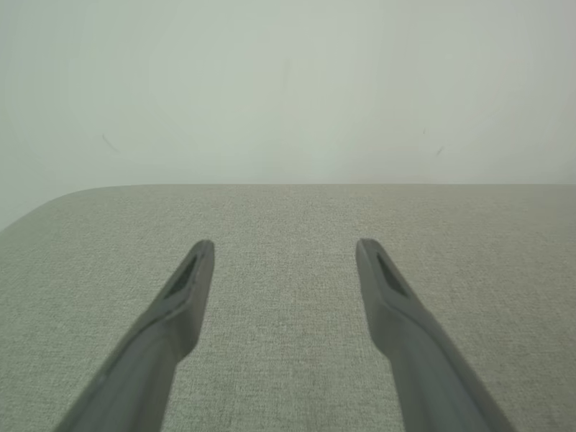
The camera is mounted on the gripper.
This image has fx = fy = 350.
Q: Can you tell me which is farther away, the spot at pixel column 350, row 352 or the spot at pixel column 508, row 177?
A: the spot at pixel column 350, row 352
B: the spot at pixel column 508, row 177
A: B
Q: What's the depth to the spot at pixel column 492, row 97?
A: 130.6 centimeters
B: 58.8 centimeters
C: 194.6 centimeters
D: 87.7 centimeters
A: B
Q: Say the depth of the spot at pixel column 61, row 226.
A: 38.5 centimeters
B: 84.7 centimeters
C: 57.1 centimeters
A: A
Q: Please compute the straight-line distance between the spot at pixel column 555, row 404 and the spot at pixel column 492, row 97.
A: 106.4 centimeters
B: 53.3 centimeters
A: B
